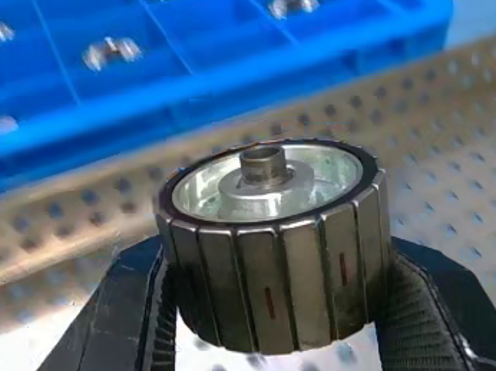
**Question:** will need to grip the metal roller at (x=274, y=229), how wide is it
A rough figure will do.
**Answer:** 0.03 meters.

